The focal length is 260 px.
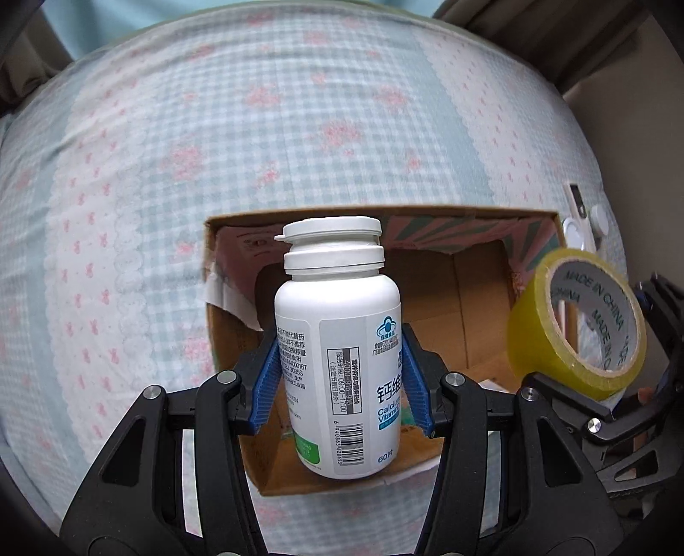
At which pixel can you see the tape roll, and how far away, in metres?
(539, 342), 0.096 metres

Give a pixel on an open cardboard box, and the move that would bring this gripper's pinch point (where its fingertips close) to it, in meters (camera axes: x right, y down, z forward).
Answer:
[213,324], offset (-0.066, -0.003, -0.007)

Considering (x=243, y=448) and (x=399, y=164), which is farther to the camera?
(x=399, y=164)

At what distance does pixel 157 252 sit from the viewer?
20.6 cm

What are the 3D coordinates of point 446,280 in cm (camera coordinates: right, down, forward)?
(11.1, 1.9, 26.2)

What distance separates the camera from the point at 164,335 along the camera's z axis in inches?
7.67

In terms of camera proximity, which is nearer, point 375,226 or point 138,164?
point 375,226

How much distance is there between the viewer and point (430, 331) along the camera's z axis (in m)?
0.251

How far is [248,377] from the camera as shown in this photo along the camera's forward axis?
0.076 m

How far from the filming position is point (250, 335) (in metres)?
0.180

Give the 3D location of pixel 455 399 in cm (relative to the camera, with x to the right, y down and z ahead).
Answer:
(3.4, 4.1, 6.5)

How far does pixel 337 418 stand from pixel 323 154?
24.9cm

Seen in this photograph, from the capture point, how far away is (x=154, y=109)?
22.4cm

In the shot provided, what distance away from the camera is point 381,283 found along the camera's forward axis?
0.277 ft

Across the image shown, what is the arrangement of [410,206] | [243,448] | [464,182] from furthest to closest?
[464,182], [410,206], [243,448]

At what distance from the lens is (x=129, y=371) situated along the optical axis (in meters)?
0.177

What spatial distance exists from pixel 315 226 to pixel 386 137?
0.818 feet

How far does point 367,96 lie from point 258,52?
17.1 cm

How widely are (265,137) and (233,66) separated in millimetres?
146

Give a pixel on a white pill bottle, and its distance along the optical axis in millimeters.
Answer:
(337, 342), 74 millimeters
